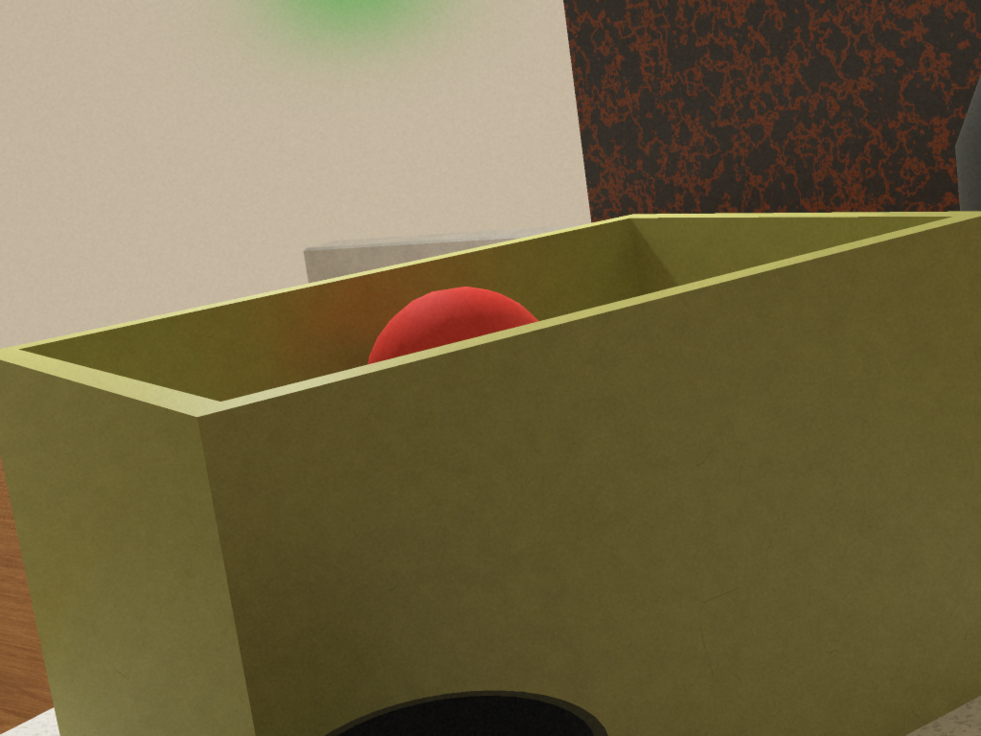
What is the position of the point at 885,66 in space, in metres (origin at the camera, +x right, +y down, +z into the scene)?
(1.289, -0.983, 4.687)

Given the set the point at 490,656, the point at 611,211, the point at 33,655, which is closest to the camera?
the point at 490,656

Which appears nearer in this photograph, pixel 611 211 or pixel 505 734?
pixel 505 734

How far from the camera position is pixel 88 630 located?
46.6 centimetres

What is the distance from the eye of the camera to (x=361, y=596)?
37.0 cm

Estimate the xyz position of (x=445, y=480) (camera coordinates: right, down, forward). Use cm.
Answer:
(-1.2, 3.0, 38.1)

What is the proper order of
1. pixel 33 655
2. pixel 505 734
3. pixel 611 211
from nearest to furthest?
1. pixel 505 734
2. pixel 33 655
3. pixel 611 211

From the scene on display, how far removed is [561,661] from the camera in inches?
16.05

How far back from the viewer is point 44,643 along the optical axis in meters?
0.522

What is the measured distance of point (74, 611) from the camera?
47.6 centimetres

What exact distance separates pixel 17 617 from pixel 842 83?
10.352 feet

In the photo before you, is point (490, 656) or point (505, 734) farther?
point (490, 656)

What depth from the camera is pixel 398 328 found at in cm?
52.2

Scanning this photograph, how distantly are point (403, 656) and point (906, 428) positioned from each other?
200mm

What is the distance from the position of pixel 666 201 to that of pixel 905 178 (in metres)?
1.193

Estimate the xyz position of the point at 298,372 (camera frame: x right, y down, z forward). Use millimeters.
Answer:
(-75, 2, 564)

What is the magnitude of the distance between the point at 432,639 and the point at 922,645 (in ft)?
0.656

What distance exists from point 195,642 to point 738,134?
5.109 m

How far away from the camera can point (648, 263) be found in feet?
2.120

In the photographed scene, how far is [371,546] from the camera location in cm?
37.0

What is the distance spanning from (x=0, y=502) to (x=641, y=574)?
4254 millimetres

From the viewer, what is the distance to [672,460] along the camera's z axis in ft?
1.392
